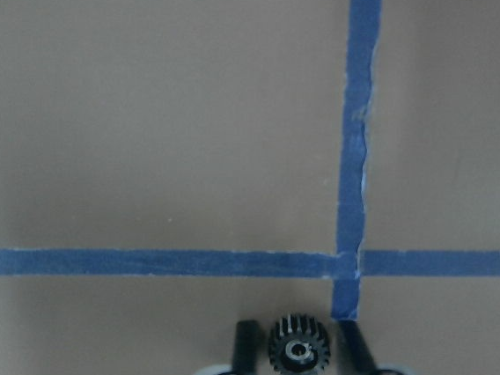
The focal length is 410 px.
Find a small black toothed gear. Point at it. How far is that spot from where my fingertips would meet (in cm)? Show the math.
Where the fingertips would meet: at (295, 345), depth ≈ 16.0 cm
Small black toothed gear: at (299, 343), depth ≈ 14.5 cm
Forward = object depth - fingertip depth = 14.5 - 16.0 = -1.5 cm
Right of the fingertips ≈ 0.0 cm
Down from the fingertips ≈ -0.6 cm
Straight-line distance = sqrt(forward^2 + right^2 + down^2) = sqrt((-1.5)^2 + 0.0^2 + (-0.6)^2) = 1.6 cm
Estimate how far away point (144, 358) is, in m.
0.154
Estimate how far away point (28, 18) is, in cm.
12.6
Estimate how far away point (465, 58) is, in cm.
12.9
